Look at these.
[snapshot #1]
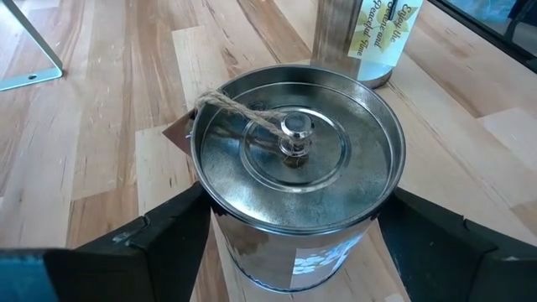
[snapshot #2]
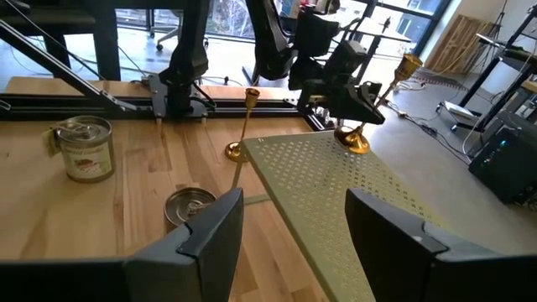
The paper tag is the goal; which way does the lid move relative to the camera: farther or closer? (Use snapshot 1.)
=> farther
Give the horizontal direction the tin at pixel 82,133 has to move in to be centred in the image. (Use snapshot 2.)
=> right
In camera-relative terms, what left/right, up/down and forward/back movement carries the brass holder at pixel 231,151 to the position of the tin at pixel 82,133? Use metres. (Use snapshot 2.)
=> left by 0.216 m, up by 0.029 m, back by 0.187 m
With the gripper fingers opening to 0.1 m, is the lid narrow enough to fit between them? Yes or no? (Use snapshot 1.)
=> yes
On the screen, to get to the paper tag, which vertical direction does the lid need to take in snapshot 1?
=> up
